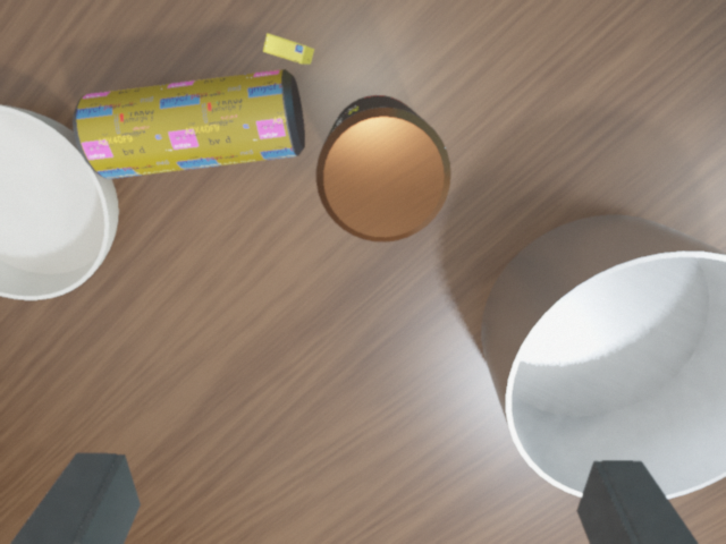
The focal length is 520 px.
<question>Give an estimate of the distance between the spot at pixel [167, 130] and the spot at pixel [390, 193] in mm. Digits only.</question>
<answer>148</answer>
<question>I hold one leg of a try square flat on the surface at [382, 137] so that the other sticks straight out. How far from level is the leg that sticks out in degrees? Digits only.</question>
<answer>90</answer>
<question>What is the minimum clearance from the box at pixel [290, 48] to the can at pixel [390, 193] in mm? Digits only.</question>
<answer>36</answer>
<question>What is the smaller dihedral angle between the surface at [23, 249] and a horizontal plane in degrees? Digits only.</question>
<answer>0</answer>
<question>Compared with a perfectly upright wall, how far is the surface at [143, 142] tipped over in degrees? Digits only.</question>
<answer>81</answer>
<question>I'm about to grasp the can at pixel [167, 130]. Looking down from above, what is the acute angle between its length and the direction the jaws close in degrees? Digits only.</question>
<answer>8</answer>
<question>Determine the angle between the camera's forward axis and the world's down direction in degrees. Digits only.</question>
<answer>22</answer>
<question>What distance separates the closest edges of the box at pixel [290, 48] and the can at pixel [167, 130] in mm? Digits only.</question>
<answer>7</answer>
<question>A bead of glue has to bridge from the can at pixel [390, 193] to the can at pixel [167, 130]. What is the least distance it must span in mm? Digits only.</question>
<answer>15</answer>
